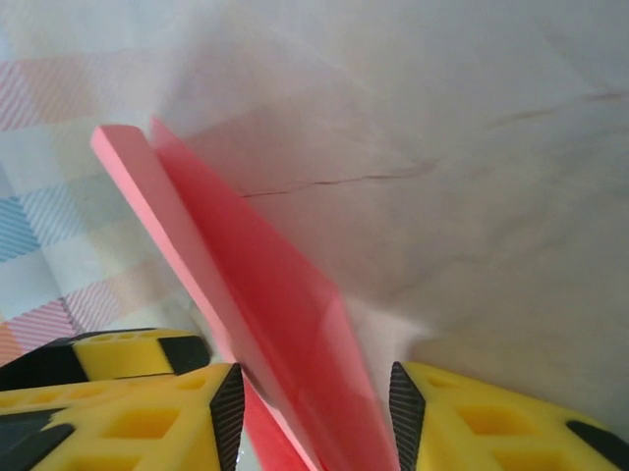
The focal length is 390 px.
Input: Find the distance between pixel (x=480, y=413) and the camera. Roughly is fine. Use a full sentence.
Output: The distance from the camera to pixel (x=480, y=413) comes out to 0.07 metres.
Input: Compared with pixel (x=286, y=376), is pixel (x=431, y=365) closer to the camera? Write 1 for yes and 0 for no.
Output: 1
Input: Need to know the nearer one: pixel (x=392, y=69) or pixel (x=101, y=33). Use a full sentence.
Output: Between pixel (x=392, y=69) and pixel (x=101, y=33), the one closer to the camera is pixel (x=392, y=69).
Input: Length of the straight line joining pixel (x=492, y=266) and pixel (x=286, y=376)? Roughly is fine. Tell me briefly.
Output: Between pixel (x=492, y=266) and pixel (x=286, y=376), the distance is 0.09 metres.
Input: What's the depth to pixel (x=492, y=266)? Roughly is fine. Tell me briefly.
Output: The range from the camera to pixel (x=492, y=266) is 0.07 metres.
